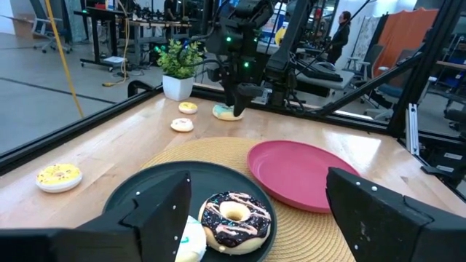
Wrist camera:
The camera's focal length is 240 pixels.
How far is the red plate at 306,175 from where the fingertips are? Measure in inches.
Answer:
about 13.2 in
